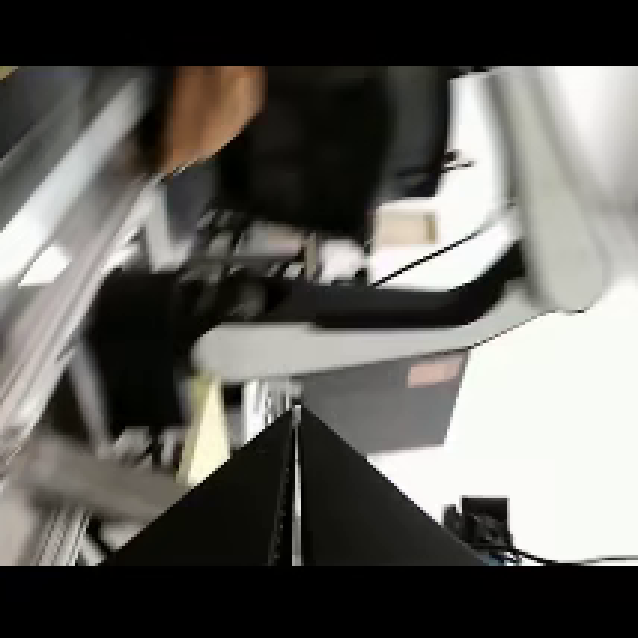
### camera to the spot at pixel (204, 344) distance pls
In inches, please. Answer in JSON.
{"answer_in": 23.0}

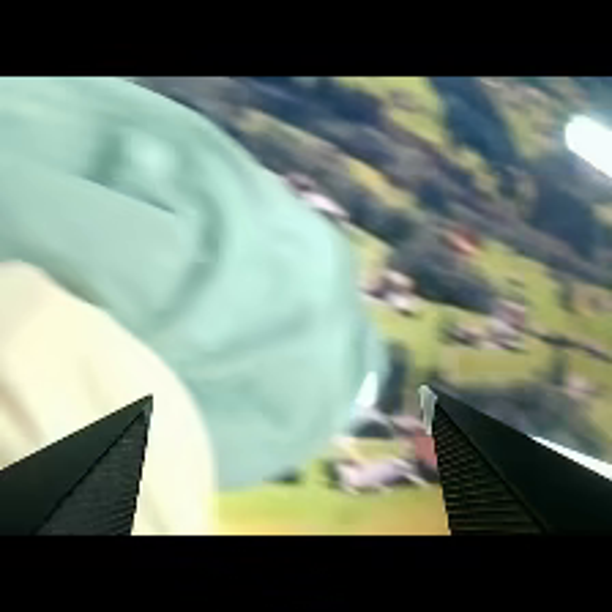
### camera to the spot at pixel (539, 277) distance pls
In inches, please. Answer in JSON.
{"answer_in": 21.1}

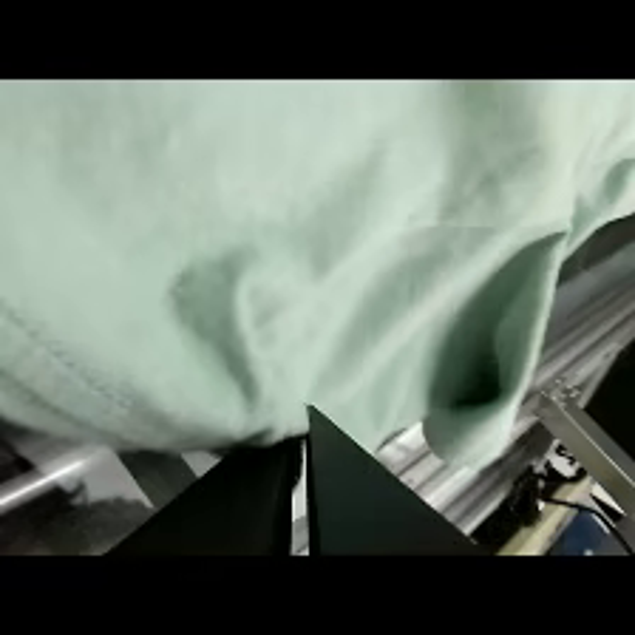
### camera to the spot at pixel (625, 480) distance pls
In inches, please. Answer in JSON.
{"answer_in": 15.3}

